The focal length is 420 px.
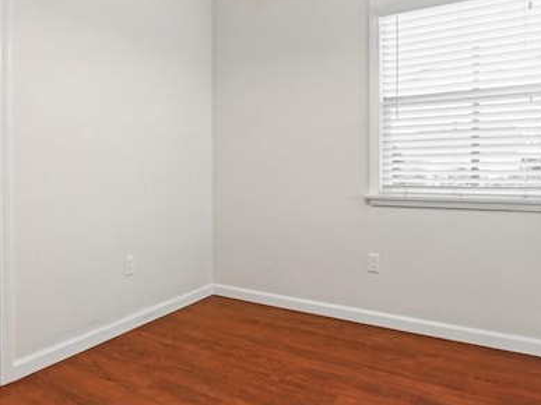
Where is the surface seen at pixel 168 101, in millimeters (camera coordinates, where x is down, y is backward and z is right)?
(-760, -3053, -770)

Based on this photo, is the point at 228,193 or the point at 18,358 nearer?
the point at 18,358

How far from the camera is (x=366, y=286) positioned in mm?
3065

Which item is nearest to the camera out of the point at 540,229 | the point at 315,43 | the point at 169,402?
the point at 169,402

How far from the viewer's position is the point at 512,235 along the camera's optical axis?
265 cm

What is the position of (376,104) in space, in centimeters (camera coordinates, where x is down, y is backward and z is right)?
(-67, -293, 70)

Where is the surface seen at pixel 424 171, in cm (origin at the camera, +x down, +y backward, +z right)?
(-21, -287, 98)

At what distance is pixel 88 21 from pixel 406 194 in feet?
7.52

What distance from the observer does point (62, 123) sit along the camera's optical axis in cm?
224

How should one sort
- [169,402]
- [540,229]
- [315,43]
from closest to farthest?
[169,402], [540,229], [315,43]

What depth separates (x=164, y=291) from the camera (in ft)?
10.2

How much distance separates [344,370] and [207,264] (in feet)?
5.24

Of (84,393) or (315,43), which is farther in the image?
(315,43)

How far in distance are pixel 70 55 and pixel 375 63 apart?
1.95 meters

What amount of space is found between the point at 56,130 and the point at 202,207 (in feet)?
4.89

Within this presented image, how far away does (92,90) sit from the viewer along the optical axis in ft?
7.94

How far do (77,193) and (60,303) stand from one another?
0.63 meters

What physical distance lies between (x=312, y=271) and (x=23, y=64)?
2337mm

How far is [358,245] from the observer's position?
121 inches

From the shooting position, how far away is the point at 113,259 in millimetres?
2652

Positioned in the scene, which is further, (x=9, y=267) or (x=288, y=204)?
(x=288, y=204)

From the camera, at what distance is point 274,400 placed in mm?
2011

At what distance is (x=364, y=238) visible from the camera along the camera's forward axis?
120 inches
